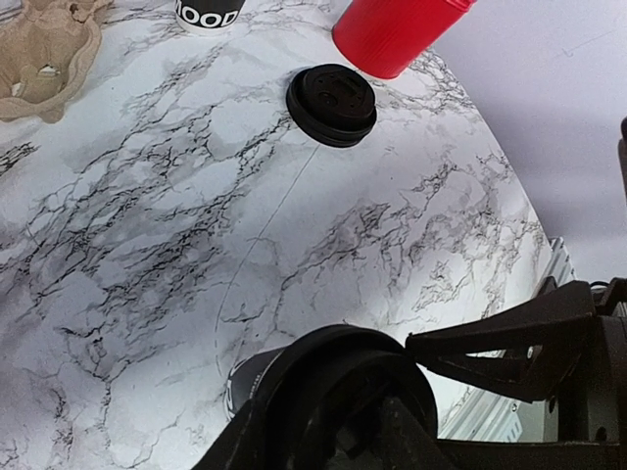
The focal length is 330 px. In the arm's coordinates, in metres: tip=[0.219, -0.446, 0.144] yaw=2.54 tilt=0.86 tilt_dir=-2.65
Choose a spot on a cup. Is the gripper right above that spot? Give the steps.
Cup: at (199, 17)
Spot straight below the gripper: (320, 412)
Gap right in the picture ≈ -0.066 m
Gap up in the picture ≈ 0.294 m
Picture right, in the arm's axes = (cos(yaw), sin(yaw)) = (cos(2.54), sin(2.54)) = (-0.824, 0.566)
Picture up, in the arm's axes = (-sin(yaw), cos(yaw)) = (-0.566, -0.824)
Move = gap right × picture right + gap up × picture up = -0.066 × (-0.824, 0.566) + 0.294 × (-0.566, -0.824) = (-0.112, -0.280) m
Target = tip + move = (0.219, -0.446) + (-0.112, -0.280) = (0.107, -0.726) m
Distance to move = √((-0.112)² + (-0.280)²) = 0.302 m
Lined up (within 0.02 m)? 0.302 ≥ 0.02, so no
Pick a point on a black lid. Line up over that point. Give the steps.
Black lid: at (329, 97)
Spot straight below the gripper: (320, 412)
Gap right in the picture ≈ 0.067 m
Gap up in the picture ≈ 0.231 m
Picture right, in the arm's axes = (cos(yaw), sin(yaw)) = (cos(2.54), sin(2.54)) = (-0.824, 0.566)
Picture up, in the arm's axes = (-sin(yaw), cos(yaw)) = (-0.566, -0.824)
Move = gap right × picture right + gap up × picture up = 0.067 × (-0.824, 0.566) + 0.231 × (-0.566, -0.824) = (-0.186, -0.152) m
Target = tip + move = (0.219, -0.446) + (-0.186, -0.152) = (0.033, -0.598) m
Distance to move = √((-0.186)² + (-0.152)²) = 0.240 m
Lined up already (within 0.02 m)? 0.240 ≥ 0.02, so no
